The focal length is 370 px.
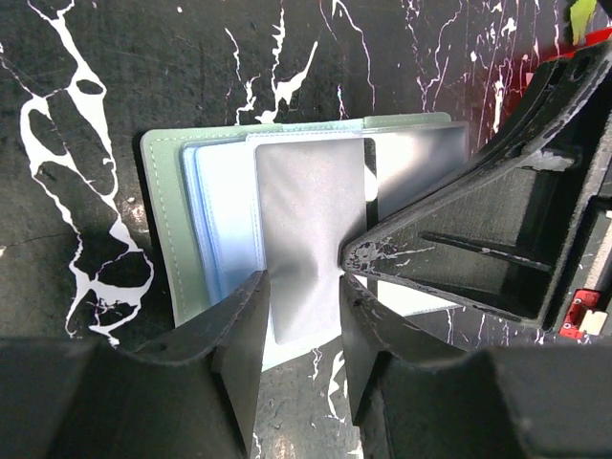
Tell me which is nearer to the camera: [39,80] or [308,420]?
[39,80]

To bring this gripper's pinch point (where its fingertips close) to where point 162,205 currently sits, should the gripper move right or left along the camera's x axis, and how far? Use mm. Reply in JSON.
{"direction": "left", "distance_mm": 50}

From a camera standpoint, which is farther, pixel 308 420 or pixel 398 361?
pixel 308 420

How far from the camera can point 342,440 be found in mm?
199

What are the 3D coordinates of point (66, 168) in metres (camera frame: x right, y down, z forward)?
(-0.077, -0.020, 0.117)

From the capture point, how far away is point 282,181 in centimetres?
15.2

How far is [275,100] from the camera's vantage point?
6.26 inches

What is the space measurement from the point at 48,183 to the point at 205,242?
2.09 inches

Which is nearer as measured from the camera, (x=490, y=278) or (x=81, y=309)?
(x=81, y=309)

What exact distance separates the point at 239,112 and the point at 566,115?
0.117 m

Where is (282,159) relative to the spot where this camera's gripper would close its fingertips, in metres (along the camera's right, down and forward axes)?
(-0.008, -0.049, 0.002)

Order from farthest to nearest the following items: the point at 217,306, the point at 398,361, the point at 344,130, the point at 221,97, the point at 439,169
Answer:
the point at 439,169
the point at 344,130
the point at 221,97
the point at 217,306
the point at 398,361

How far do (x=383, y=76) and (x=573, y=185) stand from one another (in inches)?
4.22

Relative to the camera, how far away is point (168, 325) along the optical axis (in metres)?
0.140

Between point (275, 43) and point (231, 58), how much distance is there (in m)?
0.023

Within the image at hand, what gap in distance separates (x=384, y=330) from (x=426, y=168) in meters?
0.141

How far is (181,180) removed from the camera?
0.136 metres

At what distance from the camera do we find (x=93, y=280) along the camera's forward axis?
0.408ft

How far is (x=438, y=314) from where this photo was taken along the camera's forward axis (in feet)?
0.790

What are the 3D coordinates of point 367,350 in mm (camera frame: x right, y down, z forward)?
(14, 27, 85)

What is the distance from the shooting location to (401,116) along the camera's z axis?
20.2cm

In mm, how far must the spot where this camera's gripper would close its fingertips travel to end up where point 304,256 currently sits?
16

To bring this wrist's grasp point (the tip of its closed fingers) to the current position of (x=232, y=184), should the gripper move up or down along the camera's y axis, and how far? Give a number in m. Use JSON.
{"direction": "up", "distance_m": 0.038}

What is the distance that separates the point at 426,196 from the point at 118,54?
128mm

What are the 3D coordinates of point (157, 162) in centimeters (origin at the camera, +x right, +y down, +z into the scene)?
(-5.3, -2.5, 13.1)

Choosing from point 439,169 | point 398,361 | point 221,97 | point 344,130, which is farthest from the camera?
point 439,169

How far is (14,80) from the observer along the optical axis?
108 mm
